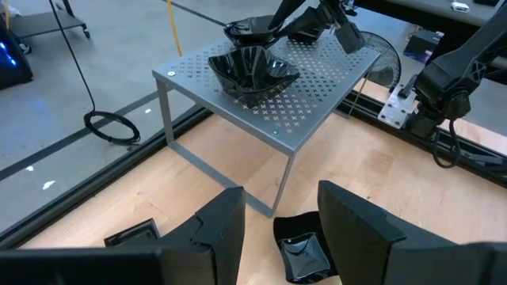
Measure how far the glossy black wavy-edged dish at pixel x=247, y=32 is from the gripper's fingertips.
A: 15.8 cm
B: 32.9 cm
B
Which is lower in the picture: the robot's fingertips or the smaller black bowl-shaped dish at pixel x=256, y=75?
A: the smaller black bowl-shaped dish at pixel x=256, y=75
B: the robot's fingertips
B
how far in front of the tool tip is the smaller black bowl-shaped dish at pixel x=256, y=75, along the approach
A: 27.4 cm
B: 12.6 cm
A
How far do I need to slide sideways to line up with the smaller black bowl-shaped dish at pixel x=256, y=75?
Left by 1.0 cm.
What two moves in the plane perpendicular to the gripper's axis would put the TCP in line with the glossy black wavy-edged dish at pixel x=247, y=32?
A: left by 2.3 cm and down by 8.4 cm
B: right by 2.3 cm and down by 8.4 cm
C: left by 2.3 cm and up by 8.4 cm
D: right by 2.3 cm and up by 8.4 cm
C
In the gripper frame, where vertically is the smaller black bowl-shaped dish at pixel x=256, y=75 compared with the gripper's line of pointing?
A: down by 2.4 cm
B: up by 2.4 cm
B
